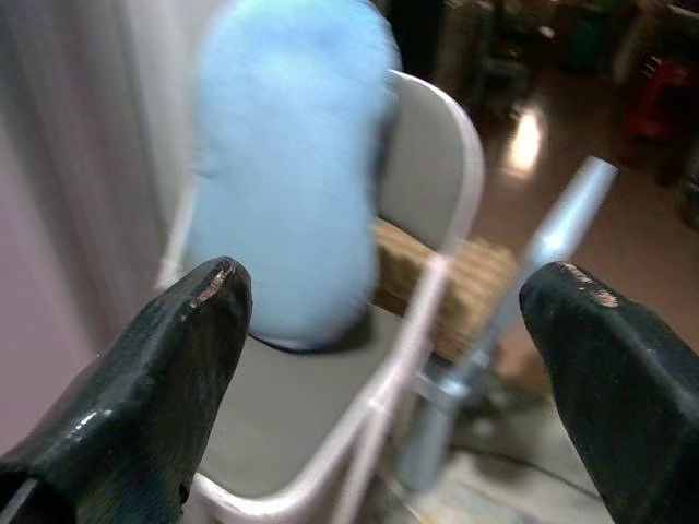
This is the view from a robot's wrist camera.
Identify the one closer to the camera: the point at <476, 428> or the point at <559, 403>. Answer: the point at <559, 403>
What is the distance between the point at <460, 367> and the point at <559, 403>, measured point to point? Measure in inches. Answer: about 27.7 in
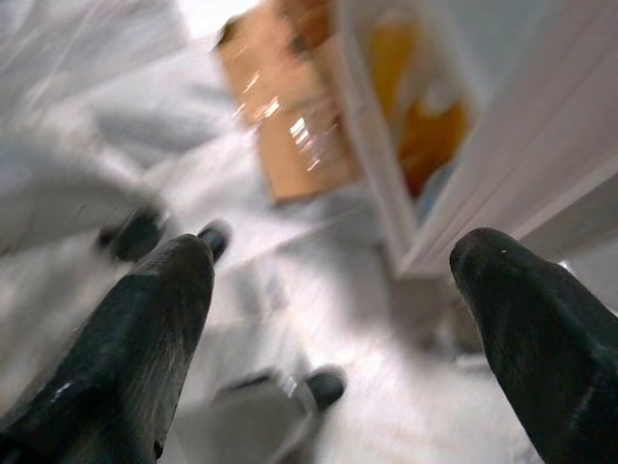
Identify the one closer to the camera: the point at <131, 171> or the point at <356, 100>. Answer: the point at <356, 100>
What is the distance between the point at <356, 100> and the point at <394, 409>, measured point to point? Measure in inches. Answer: about 20.9 in
